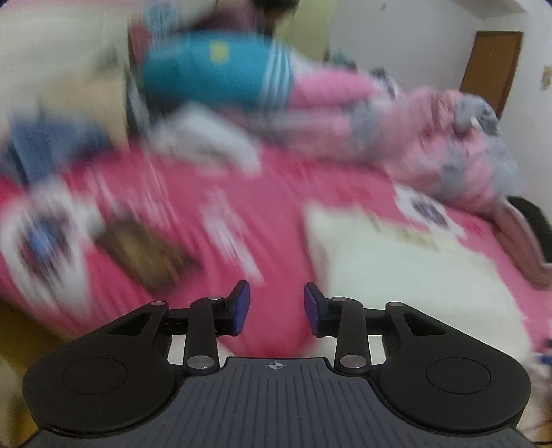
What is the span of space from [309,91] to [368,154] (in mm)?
239

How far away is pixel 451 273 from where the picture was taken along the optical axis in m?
0.424

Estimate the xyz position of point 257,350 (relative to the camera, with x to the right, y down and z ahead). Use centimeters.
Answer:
(-2.0, 13.4, 25.8)

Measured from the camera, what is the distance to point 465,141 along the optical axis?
2.333 feet

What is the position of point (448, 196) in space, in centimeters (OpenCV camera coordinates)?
(54.5, -9.6, 68.7)

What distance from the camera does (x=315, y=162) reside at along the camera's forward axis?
0.676 m

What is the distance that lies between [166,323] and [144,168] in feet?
1.528

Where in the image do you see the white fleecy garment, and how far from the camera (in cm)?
[414,276], 39.5 cm

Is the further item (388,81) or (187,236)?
(388,81)

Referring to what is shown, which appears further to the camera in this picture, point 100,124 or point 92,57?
point 92,57

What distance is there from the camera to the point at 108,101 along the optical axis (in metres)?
0.445

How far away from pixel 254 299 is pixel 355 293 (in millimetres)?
138

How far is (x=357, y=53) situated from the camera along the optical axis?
2.026 meters

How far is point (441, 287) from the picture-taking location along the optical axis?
0.386 m

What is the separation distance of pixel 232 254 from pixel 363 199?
39.1cm

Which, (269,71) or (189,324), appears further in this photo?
(269,71)

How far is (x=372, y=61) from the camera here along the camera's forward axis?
2058mm

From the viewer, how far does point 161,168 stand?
1.583 feet

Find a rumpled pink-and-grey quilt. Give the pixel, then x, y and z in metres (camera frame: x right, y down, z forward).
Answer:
(431, 148), at (0.509, -0.257, 0.712)
